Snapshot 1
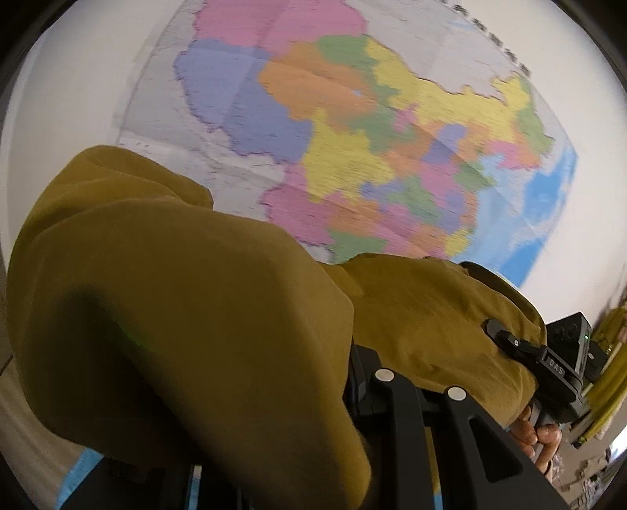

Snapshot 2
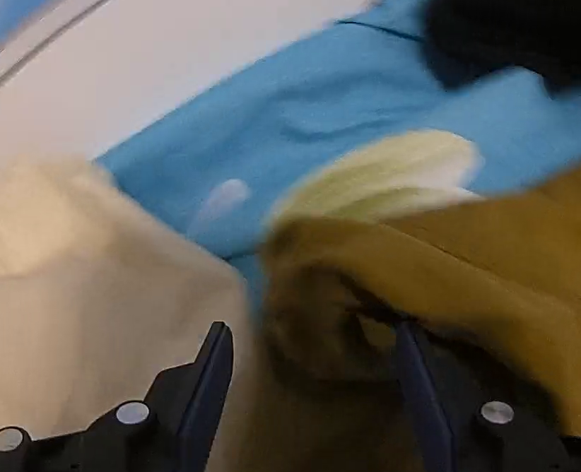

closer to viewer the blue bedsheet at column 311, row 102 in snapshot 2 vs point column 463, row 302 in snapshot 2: point column 463, row 302 in snapshot 2
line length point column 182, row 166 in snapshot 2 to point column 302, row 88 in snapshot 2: 9 cm
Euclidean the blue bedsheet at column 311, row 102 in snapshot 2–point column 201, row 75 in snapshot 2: 7 cm
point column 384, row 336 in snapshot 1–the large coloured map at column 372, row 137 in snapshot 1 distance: 28 cm
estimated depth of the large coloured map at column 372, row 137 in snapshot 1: 30 cm
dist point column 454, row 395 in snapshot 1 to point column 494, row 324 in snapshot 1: 13 cm
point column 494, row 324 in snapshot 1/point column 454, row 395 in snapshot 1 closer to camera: point column 454, row 395 in snapshot 1
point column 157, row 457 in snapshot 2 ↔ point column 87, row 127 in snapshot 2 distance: 25 cm
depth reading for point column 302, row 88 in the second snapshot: 28 cm
